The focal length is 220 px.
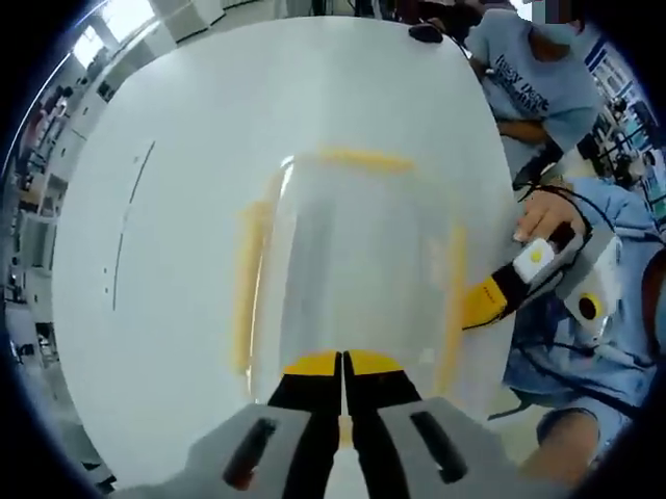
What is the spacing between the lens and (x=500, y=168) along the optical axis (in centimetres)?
22.7

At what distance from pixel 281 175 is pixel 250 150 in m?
0.060

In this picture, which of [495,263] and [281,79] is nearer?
[495,263]

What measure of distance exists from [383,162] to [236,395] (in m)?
0.308

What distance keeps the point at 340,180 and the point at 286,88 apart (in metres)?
0.181

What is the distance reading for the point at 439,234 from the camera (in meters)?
0.212

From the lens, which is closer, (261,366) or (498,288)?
(498,288)

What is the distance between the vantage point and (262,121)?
24.0 cm

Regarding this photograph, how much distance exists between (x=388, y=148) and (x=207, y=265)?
0.242m

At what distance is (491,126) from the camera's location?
240 mm

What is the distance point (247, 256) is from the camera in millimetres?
211

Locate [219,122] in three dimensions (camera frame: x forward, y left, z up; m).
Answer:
(0.244, 0.173, 0.183)

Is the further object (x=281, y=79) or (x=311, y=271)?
(x=281, y=79)

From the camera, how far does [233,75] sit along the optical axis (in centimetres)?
26.6

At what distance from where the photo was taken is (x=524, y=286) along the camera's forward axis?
0.113 metres

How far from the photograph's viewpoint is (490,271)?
0.671 ft

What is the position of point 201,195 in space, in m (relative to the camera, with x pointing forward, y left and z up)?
(0.224, 0.167, 0.064)

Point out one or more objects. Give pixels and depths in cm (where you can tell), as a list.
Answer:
- white tabletop [167,208]: 22.3 cm
- grey shirt [541,73]
- lid [354,260]: 20.8 cm
- clear storage box [273,313]
